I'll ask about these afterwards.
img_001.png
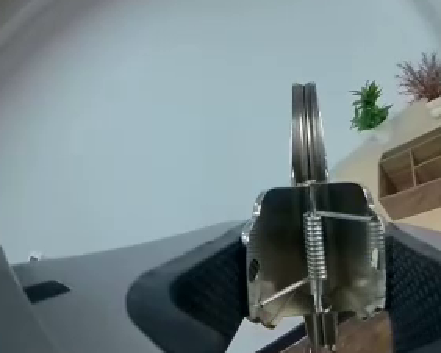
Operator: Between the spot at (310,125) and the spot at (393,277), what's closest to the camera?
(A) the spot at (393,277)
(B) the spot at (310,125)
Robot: A
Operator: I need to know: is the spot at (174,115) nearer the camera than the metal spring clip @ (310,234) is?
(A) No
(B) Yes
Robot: A
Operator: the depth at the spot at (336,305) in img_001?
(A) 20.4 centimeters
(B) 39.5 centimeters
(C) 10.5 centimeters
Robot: C
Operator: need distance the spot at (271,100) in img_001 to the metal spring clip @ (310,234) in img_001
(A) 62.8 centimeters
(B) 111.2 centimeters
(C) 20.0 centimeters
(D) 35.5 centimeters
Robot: B
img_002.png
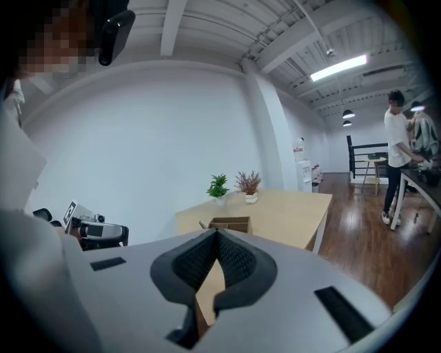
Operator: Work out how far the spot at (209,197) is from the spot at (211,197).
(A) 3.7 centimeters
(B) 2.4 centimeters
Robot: B
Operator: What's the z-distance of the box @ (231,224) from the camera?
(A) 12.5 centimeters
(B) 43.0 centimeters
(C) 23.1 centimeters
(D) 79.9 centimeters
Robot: B
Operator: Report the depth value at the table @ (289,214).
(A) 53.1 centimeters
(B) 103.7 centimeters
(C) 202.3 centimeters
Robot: A
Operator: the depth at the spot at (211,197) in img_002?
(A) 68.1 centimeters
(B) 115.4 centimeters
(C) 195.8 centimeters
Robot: B
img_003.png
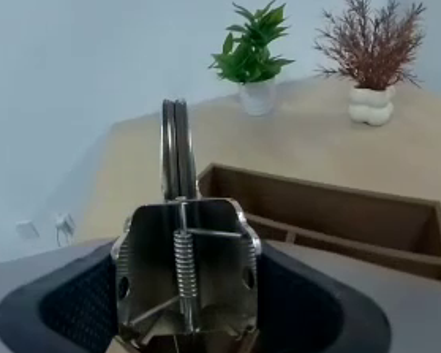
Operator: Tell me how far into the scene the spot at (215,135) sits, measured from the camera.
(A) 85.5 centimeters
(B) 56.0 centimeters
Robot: B
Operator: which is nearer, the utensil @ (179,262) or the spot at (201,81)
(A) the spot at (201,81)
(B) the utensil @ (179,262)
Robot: B
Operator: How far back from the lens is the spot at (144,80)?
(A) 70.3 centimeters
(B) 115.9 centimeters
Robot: A
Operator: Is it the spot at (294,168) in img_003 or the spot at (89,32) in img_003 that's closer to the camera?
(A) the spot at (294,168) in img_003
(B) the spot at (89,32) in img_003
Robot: A
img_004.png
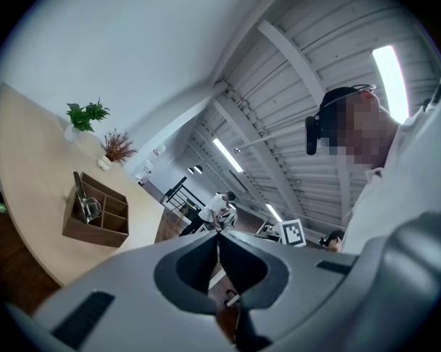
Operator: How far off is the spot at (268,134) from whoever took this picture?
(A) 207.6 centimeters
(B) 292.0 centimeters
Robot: A
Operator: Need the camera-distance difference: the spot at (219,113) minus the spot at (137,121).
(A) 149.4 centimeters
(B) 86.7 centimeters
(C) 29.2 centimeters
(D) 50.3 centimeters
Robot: A
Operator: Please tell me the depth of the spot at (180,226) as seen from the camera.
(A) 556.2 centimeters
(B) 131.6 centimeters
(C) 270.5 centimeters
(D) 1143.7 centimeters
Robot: C
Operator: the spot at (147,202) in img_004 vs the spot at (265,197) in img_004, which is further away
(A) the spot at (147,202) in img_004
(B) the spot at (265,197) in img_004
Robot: B
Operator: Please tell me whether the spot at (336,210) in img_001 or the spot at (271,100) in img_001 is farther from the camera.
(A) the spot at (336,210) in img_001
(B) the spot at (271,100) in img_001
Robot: B
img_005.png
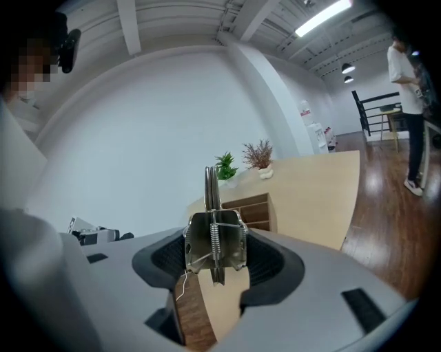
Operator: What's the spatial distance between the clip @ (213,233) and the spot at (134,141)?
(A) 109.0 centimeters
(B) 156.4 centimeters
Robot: A
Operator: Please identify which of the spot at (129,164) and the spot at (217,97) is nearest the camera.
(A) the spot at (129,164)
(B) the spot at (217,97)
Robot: A
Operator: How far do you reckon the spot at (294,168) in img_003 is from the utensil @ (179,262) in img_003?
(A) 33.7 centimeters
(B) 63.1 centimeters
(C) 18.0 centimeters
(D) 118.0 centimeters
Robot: A
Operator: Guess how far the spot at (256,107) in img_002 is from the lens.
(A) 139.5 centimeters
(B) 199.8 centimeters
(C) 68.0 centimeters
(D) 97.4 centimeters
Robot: A
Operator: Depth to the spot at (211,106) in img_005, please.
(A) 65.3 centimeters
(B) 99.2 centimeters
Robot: B
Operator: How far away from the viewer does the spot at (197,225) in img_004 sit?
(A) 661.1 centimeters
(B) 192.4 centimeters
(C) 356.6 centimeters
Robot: B
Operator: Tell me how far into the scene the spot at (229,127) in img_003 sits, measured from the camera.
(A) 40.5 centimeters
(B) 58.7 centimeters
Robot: B
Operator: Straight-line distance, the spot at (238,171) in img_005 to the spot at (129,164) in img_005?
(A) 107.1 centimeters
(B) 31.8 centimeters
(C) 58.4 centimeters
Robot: A
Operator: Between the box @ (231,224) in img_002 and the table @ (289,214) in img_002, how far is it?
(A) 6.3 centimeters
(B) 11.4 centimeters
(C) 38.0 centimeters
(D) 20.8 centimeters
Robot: C
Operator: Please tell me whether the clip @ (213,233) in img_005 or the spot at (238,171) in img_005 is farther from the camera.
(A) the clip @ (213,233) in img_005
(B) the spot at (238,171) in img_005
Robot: B
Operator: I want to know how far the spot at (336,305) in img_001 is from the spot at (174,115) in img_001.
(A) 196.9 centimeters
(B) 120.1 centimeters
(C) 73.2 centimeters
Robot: B
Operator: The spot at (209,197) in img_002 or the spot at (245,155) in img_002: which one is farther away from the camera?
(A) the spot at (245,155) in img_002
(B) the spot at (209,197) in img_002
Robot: A
